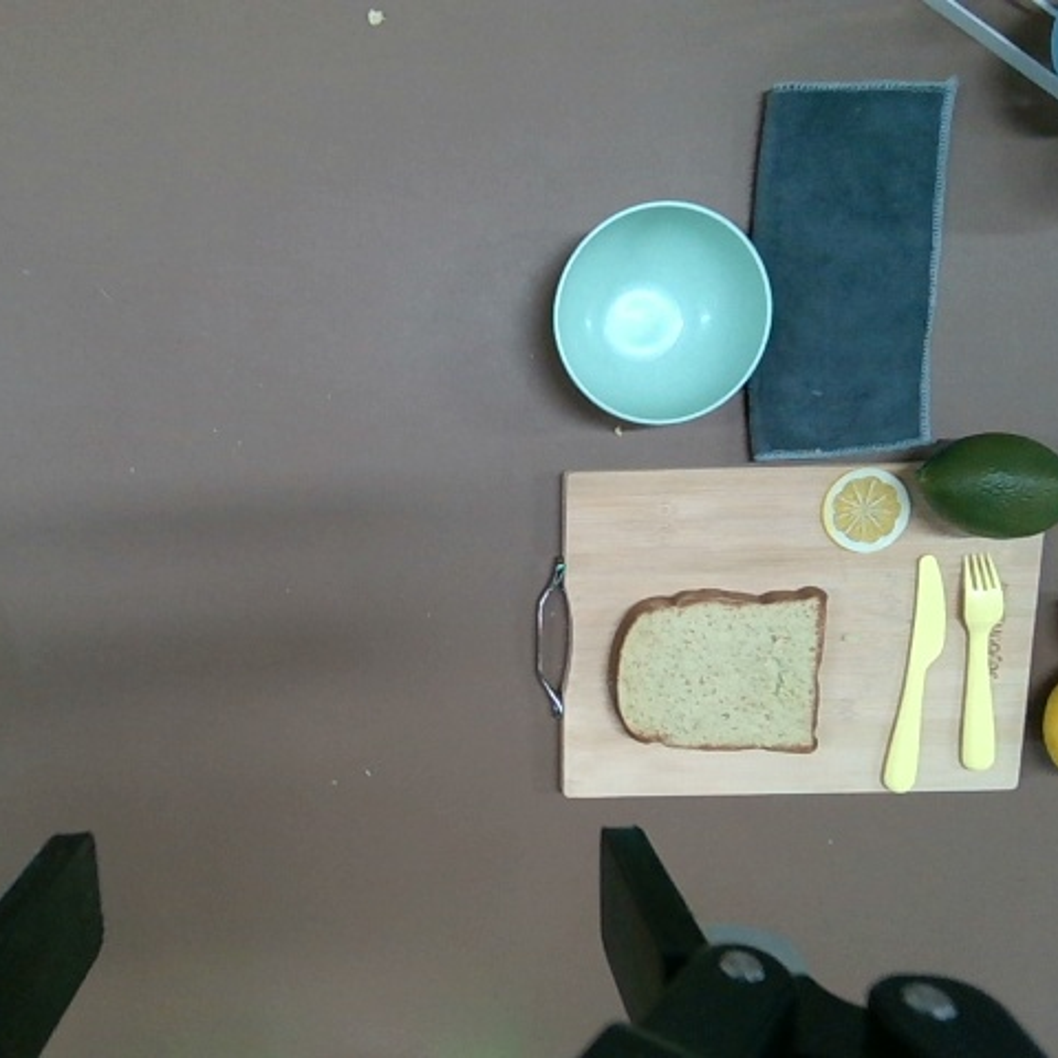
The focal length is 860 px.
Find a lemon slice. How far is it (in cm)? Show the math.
Position in the image: (867, 505)
Endpoints: (823, 510), (909, 510)
Size in the image = 909 − 823 = 86 px
Physical size ≈ 5.8 cm
Distance from the camera = focal length × physical size ÷ size in the image = 860 × 5.8 ÷ 86 = 58.0 cm
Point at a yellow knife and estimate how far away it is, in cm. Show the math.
Position in the image: (929, 611)
Endpoints: (899, 792), (938, 562)
Size in the image = √((938 − 899)² + (792 − 562)²) = 233 px
Physical size ≈ 16.9 cm
Distance from the camera = focal length × physical size ÷ size in the image = 860 × 16.9 ÷ 233 = 62.4 cm
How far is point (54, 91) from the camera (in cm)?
55.3
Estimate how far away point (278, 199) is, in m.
0.562
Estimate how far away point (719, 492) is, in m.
0.580
